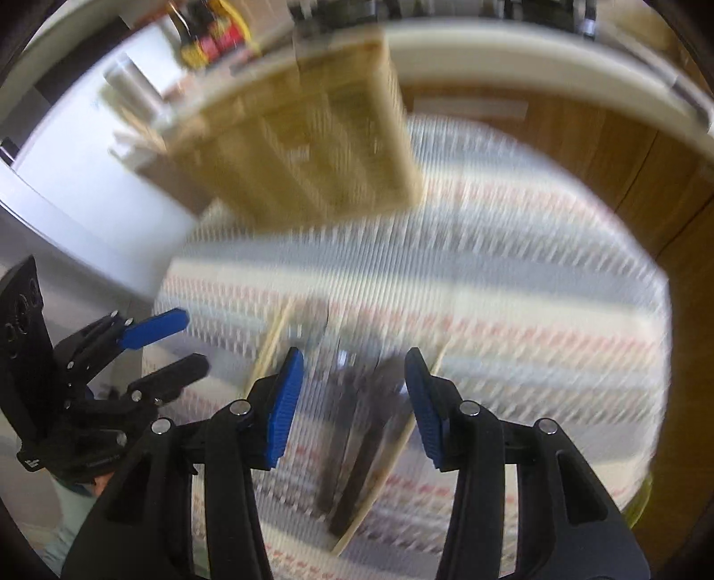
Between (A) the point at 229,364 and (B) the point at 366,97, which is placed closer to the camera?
(B) the point at 366,97

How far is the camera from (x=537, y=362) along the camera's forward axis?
0.161 metres

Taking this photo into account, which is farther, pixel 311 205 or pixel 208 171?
pixel 311 205

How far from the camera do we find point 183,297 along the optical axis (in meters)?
0.307

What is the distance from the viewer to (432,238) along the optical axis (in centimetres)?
22.1

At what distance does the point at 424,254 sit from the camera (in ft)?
0.716

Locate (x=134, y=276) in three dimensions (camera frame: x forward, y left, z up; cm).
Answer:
(50.9, 53.9, 3.3)

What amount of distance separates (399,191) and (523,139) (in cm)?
23.1

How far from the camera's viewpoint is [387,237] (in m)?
0.235

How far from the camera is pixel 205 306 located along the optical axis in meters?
0.286

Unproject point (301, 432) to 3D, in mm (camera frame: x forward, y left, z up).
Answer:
(201, 45, -117)

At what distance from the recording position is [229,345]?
255 mm

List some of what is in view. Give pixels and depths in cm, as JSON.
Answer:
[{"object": "dark metal utensils", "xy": [365, 457], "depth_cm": 17.9}, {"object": "chopstick", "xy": [272, 348], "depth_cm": 23.5}]

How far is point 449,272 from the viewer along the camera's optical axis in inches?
8.12

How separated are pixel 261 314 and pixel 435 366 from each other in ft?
0.540

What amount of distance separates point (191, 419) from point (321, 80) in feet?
1.088

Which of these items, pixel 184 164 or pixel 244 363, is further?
pixel 244 363

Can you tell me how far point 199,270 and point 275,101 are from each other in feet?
0.831
